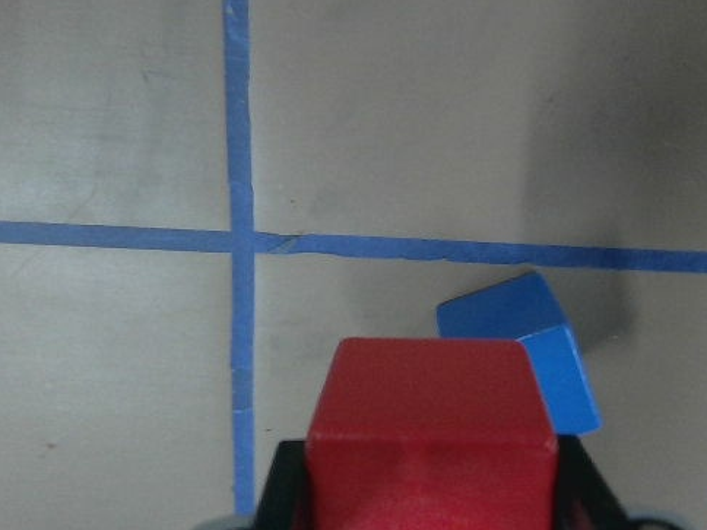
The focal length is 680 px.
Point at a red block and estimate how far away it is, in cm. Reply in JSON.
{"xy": [433, 441], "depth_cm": 13.0}
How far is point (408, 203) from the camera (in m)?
0.284
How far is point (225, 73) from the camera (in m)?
0.268
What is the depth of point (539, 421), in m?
0.137
